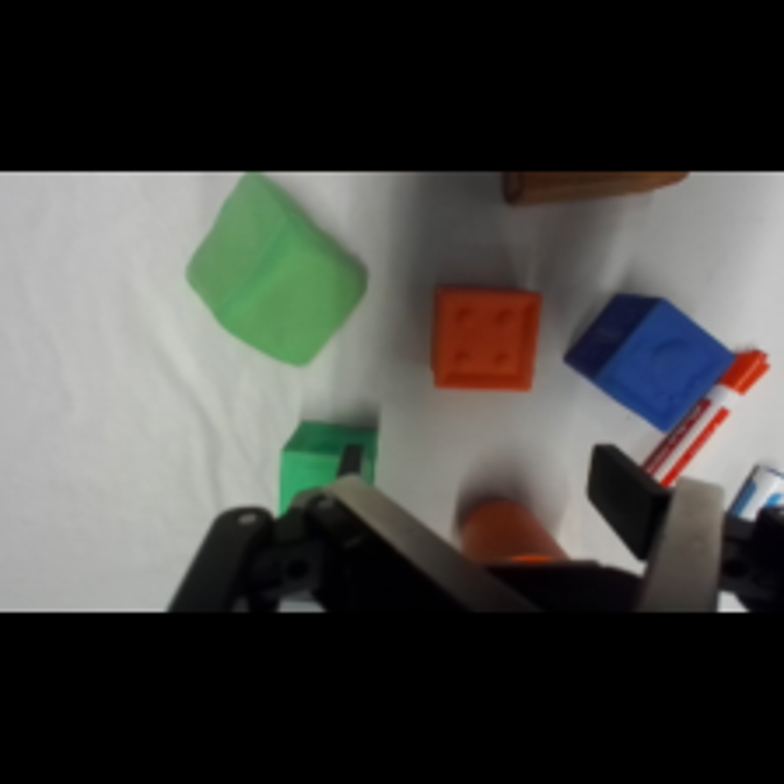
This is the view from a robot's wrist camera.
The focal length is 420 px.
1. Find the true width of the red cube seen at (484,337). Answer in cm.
5.7
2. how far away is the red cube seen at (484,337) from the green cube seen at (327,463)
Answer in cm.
12.0
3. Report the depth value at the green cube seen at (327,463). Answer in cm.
25.9
